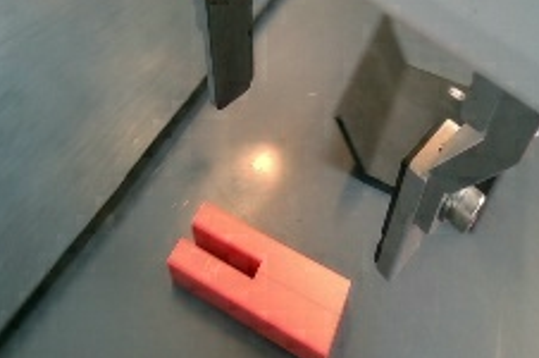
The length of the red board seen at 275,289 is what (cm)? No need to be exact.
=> 10 cm
